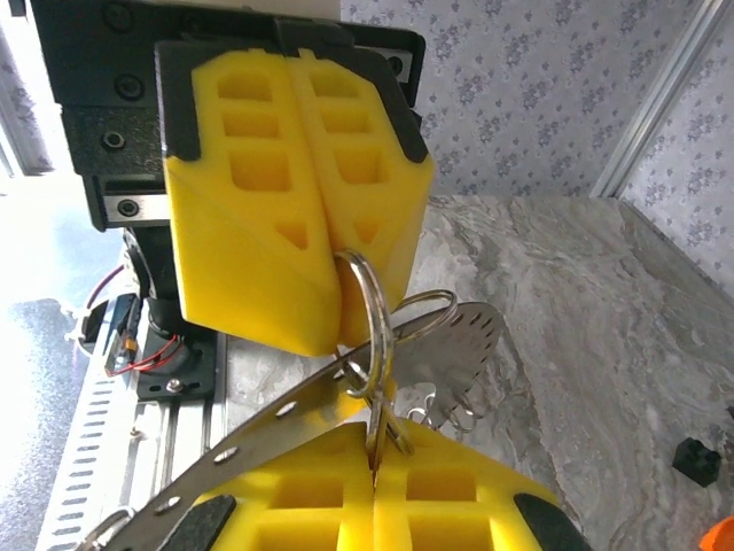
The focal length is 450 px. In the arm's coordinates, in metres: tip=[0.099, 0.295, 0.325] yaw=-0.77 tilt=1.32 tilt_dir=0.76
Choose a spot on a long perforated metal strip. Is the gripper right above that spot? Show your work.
Long perforated metal strip: at (263, 427)
Where the gripper would land: (373, 445)
Gap right in the image ≈ -0.022 m
Gap up in the image ≈ -0.005 m (as if seen from straight overhead; perspective puts the point's pixel above the landing spot)
Image right, in the arm's axes = (cos(yaw), sin(yaw)) = (cos(-0.77), sin(-0.77)) = (0.718, -0.696)
Image up, in the arm's axes = (-sin(yaw), cos(yaw)) = (0.696, 0.718)
Move = gap right × image right + gap up × image up = -0.022 × (0.718, -0.696) + (-0.005) × (0.696, 0.718) = (-0.019, 0.012) m
Goal = tip + move = (0.099, 0.295) + (-0.019, 0.012) = (0.080, 0.307) m
Distance to move = √((-0.019)² + 0.012²) = 0.022 m
Lined up (within 0.02 m)? 0.022 ≥ 0.02, so no
